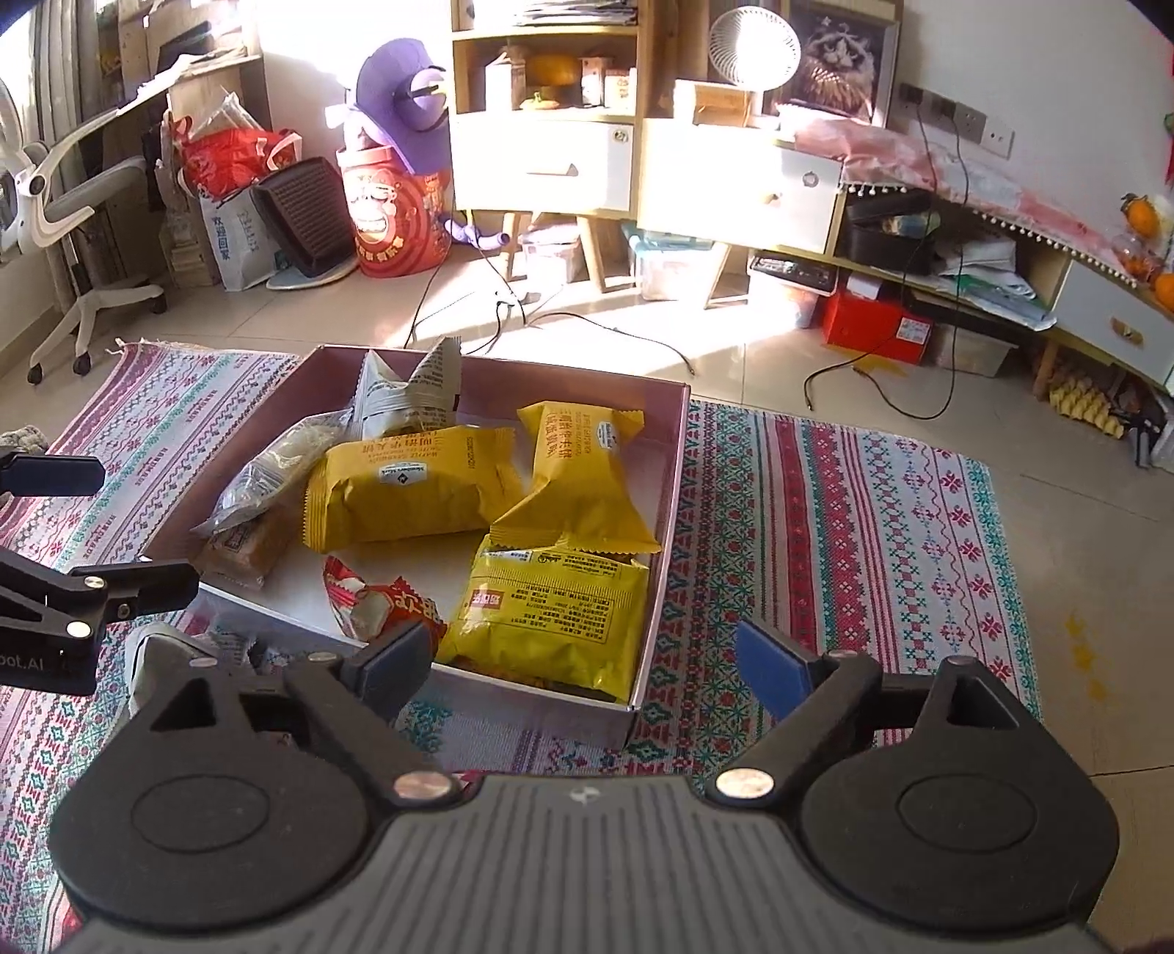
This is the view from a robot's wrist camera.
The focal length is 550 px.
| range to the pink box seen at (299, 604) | 24.4 cm |
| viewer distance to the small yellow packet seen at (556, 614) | 19.9 cm |
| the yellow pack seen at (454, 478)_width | 5.1 cm |
